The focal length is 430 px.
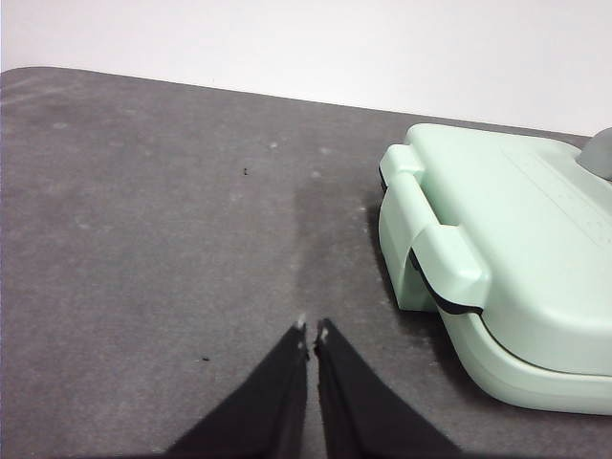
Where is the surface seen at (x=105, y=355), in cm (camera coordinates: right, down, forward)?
(-11.6, 7.0, 24.4)

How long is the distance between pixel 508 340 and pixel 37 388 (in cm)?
23.6

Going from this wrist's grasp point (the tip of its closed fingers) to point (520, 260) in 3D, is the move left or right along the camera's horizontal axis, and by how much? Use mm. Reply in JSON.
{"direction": "right", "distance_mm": 106}

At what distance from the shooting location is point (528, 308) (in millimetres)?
203

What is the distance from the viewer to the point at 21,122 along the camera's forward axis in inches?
18.59

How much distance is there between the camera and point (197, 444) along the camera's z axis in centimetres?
6.9

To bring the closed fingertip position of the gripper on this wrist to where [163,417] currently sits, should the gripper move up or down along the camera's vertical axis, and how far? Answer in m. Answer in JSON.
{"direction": "down", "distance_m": 0.065}

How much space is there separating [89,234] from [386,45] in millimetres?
519

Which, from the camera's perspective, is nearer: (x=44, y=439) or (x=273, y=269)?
(x=44, y=439)

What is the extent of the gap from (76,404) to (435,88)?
2.162 ft

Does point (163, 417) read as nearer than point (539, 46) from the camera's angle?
Yes

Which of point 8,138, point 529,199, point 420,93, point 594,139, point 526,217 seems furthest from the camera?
point 420,93

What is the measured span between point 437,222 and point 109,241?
0.237 metres

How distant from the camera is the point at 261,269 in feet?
1.073

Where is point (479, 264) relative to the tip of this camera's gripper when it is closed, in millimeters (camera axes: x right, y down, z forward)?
(87, -11, 108)

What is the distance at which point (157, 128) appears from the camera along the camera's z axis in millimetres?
515

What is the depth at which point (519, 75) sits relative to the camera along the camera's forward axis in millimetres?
699

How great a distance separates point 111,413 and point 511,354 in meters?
0.199

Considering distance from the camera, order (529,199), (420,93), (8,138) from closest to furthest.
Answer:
(529,199)
(8,138)
(420,93)

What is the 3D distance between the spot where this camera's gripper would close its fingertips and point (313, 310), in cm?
17.7

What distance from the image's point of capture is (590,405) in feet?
0.743

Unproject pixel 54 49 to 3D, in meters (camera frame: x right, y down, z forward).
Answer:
(-0.376, -0.262, 0.631)

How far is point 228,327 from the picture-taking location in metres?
0.274

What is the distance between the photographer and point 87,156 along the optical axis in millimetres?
431

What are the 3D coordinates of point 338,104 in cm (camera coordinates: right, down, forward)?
(4.2, -20.3, 70.4)

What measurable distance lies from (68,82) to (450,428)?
0.633 m

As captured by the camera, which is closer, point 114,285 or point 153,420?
point 153,420
